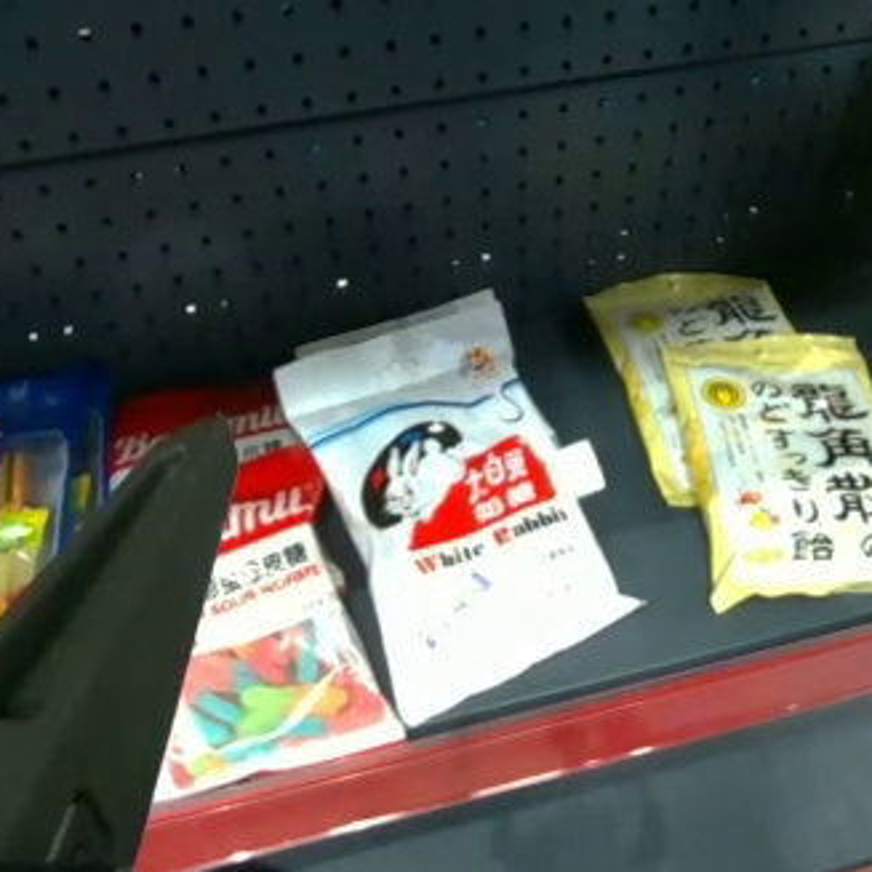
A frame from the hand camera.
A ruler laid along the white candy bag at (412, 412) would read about 0.208 meters.
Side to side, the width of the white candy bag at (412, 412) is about 0.124 meters.
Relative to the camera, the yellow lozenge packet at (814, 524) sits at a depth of 0.487 meters.
